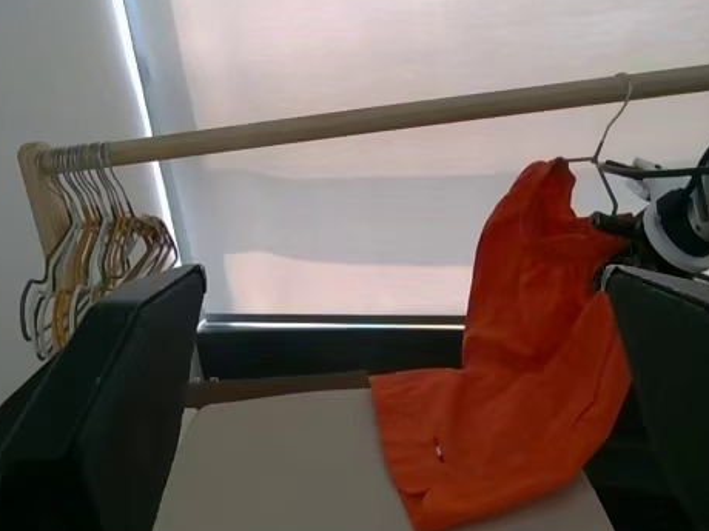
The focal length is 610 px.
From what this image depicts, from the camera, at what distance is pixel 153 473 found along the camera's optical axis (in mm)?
81

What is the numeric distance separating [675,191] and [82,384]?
0.492 m

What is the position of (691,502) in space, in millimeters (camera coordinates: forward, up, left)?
(83, -32, -46)

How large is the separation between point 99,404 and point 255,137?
74.9cm

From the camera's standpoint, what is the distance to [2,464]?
0.202ft

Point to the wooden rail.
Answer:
[395,120]

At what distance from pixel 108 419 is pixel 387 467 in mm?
590

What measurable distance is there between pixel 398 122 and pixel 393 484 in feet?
1.353

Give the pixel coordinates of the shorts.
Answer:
(517, 377)

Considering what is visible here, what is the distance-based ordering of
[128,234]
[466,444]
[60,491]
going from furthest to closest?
[128,234] → [466,444] → [60,491]

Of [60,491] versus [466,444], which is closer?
[60,491]

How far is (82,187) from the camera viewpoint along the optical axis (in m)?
0.791

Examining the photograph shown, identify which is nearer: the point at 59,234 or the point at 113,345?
the point at 113,345

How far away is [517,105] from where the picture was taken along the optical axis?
0.726 meters

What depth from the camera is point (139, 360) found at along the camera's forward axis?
0.246 ft

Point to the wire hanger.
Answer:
[603,139]

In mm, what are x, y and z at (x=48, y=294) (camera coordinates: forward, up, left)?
(714, -34, 362)

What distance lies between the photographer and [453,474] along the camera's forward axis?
1.931 ft

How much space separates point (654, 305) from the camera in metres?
0.093

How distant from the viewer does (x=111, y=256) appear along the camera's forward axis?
2.517ft
